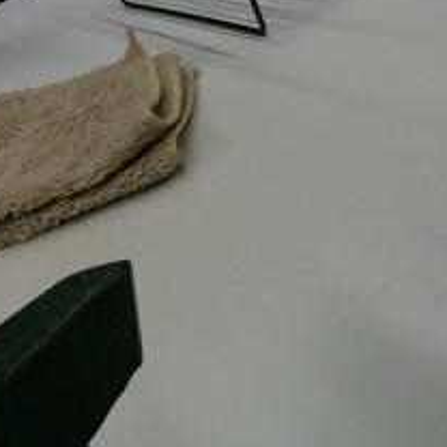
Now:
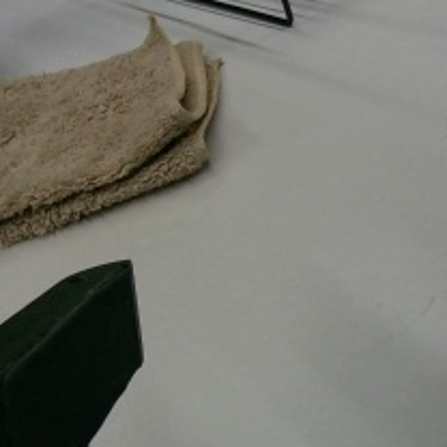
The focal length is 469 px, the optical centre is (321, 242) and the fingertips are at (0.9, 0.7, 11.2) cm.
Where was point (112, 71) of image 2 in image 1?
[92, 84]
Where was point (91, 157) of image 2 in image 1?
[69, 165]
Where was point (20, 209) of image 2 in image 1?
[1, 216]
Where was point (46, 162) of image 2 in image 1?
[27, 171]
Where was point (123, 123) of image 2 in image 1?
[101, 132]
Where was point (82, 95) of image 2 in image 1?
[63, 107]
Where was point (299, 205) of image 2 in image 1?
[268, 202]
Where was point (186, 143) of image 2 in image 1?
[159, 147]
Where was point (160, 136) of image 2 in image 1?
[132, 142]
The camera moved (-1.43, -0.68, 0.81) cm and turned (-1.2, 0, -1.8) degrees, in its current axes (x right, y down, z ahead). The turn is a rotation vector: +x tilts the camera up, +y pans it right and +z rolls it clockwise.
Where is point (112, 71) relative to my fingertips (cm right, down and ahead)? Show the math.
Match in image 1: (92, 84)
Lens distortion: small, but the point shifts too little to triangulate reliably
Depth by eye ≈ 27.4 cm
Right of the camera = (x - centre x) × depth / focal length = (112 - 321) × 27.4 / 469 = -12.2 cm
Down from the camera = (y - centre y) × depth / focal length = (71 - 242) × 27.4 / 469 = -10.0 cm
From the fingertips = (right, down, depth) - fingertips = (-12.2, -10.0, 27.4) - (0.9, 0.7, 11.2) = (-13.1, -10.7, 16.2) cm
Between the fingers? no
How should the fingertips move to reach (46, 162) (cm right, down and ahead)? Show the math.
Match in image 1: (27, 171)
Lens distortion: small
With the camera's turn undone = (27, 171) rotated by (1.2, 0, 1.8) degrees = (28, 152)
Parallax in x = 28 - 46 = -18 px
Pixels from centre = 28 - 321 = -293 px
Depth = (focal length × move right - pixels from centre × move ahead) / parallax = (469 × (-1.43) - (-293) × 0.81) / (-18) = (-670.67 - (-237.33)) / (-18) = -433.34 / (-18) = 24.1 cm
Right of the camera ≈ -14.3 cm
Down from the camera ≈ -4.2 cm
From the fingertips = (right, down, depth) - fingertips = (-14.3, -4.2, 24.1) - (0.9, 0.7, 11.2) = (-15.2, -4.9, 12.9) cm
Between the fingers? no
